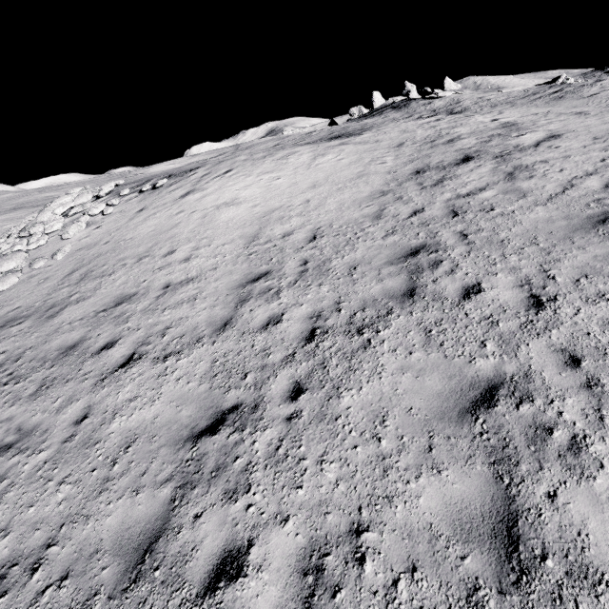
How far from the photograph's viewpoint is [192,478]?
14.2ft

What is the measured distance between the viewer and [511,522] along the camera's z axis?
124 inches

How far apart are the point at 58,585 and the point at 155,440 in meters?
1.84

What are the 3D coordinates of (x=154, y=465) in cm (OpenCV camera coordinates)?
(-228, 245, 463)

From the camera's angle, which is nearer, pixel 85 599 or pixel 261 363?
pixel 85 599

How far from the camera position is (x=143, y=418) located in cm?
539

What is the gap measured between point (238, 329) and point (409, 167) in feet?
34.2

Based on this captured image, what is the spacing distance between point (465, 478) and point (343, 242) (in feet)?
21.3

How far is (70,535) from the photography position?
411 cm

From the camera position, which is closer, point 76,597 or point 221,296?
point 76,597

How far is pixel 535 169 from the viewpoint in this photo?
1005 cm

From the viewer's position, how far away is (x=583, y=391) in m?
4.04

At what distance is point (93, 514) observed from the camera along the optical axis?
4.26m

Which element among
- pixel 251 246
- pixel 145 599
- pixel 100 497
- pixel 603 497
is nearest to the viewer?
pixel 603 497

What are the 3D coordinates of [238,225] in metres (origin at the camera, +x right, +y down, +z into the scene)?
(-2.38, -2.82, 10.95)

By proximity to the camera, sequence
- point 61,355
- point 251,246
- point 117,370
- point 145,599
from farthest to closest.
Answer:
point 251,246 → point 61,355 → point 117,370 → point 145,599

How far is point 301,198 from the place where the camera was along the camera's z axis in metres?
11.8

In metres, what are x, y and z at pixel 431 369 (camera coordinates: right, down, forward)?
(2.01, 1.03, 4.82)

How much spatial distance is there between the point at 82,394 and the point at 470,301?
796 cm

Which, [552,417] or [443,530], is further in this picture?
[552,417]

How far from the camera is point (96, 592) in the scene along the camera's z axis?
353 cm

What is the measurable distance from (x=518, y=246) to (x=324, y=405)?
5759 mm

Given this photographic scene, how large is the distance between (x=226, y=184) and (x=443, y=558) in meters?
14.5
